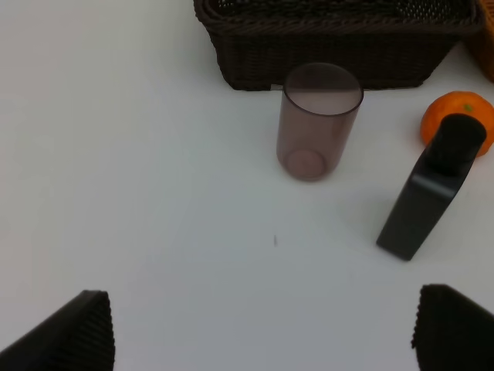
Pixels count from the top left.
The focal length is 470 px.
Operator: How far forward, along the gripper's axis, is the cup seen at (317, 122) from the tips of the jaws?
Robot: That'd be 273mm.
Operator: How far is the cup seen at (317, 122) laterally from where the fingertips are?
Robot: Should be 53mm right.
